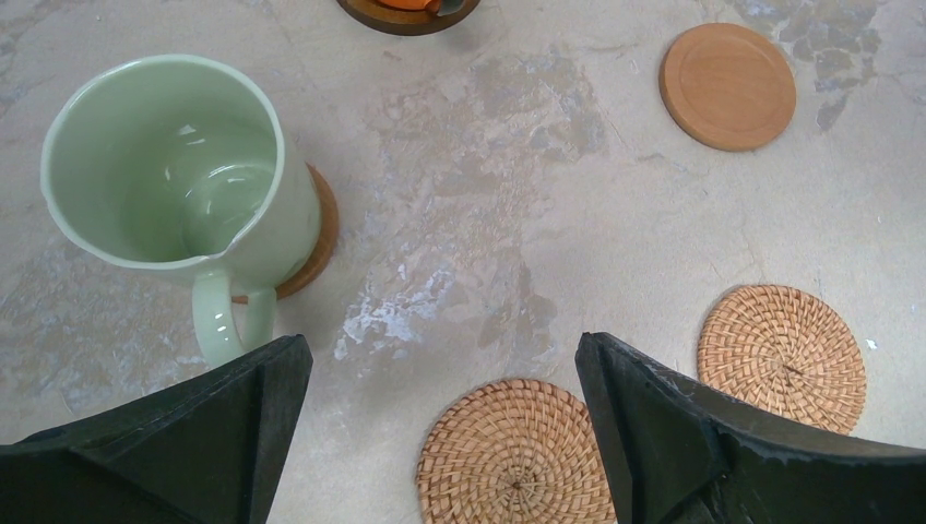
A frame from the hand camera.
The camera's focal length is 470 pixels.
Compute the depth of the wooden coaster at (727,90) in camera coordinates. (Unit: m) 0.302 m
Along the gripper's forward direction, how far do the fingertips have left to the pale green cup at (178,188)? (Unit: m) 0.109 m
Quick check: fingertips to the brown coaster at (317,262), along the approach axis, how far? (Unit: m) 0.095 m
